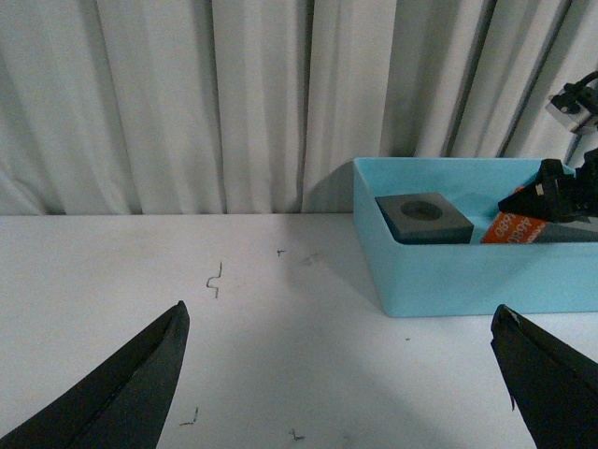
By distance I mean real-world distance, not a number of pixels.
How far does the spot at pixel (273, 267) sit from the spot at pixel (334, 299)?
Just about 9.7cm.
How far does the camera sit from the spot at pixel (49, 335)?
38.9cm from the camera.
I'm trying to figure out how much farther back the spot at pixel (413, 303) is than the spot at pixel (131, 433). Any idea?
The gap is 33.0cm.
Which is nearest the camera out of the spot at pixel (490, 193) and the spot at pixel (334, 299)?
Going with the spot at pixel (334, 299).
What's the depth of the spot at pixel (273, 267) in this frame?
Roughly 49.5cm from the viewpoint.
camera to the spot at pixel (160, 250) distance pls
Around 52.2cm.
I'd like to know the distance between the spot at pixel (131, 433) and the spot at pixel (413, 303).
I get 36.8cm.
